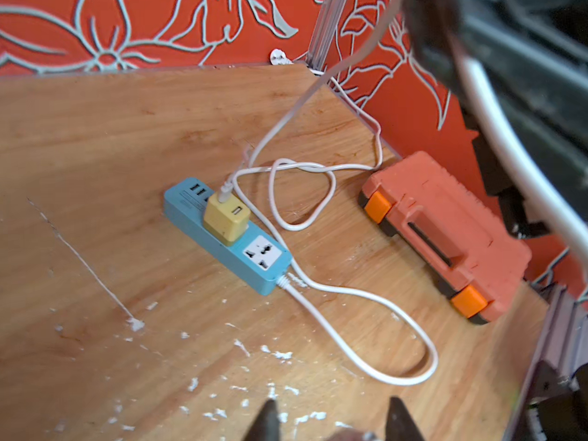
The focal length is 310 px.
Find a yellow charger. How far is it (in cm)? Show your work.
Pixel: (225, 217)
Endpoints: (208, 201), (244, 232)
Size in the image = √((244 - 208)² + (232 - 201)²) = 48 px
True size ≈ 4.7 cm
Depth = focal length × true size / size in the image = 310 × 4.7 / 48 = 30.4 cm
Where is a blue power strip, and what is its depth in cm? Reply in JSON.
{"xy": [186, 211], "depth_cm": 35.5}
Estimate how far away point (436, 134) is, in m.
0.685
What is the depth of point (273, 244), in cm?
37.2
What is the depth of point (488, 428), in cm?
37.9
